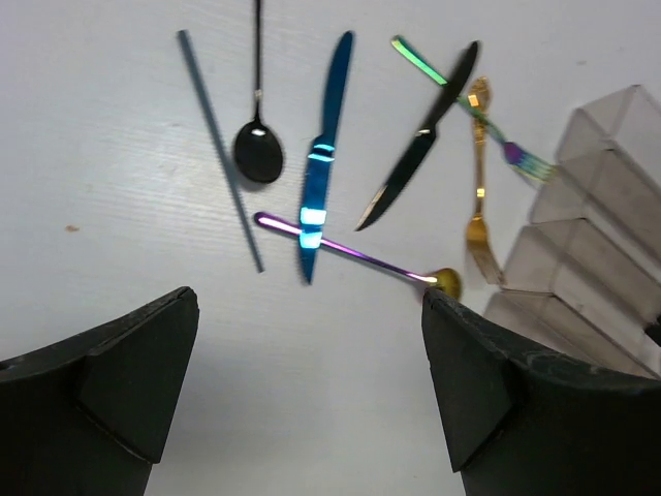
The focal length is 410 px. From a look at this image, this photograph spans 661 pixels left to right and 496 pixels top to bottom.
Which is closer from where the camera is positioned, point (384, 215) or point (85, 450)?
point (85, 450)

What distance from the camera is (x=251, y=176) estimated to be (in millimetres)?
295

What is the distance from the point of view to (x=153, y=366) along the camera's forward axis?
11.2 cm

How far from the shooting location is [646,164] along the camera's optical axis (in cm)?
47.9

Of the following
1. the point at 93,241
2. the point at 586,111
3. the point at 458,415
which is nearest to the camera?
the point at 458,415

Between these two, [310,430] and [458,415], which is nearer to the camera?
[458,415]

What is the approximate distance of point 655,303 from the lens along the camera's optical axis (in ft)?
1.571

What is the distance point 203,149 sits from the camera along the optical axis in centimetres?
30.2

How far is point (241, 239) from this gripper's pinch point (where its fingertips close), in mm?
172

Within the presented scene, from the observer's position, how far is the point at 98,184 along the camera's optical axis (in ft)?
0.907

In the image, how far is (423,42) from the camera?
374mm

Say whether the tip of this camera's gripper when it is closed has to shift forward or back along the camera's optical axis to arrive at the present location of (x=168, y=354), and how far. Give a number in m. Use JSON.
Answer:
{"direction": "back", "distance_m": 0.026}

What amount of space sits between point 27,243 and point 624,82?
0.619m

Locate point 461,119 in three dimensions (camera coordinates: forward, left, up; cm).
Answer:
(38.7, -13.3, 12.7)

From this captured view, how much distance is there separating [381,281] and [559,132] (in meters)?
0.269

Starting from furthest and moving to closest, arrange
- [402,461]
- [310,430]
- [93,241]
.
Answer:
[402,461] → [310,430] → [93,241]

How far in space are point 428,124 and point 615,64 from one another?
0.932 feet

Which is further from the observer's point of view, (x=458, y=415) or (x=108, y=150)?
(x=108, y=150)

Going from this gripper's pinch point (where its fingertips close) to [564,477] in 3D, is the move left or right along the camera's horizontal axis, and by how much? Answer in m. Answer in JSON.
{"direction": "right", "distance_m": 0.044}

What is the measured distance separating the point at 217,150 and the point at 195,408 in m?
0.192

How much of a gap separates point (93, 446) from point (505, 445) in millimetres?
85

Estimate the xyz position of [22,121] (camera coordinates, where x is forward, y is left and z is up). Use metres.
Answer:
(0.262, 0.196, 0.085)

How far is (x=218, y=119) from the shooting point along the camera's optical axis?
30.6cm

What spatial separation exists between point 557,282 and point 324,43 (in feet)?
1.091

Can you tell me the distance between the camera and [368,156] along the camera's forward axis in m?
0.350

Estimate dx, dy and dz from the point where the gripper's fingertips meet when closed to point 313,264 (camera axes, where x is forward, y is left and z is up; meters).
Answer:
(0.174, 0.002, 0.007)

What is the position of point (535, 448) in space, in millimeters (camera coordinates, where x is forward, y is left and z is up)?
(69, -37, -34)
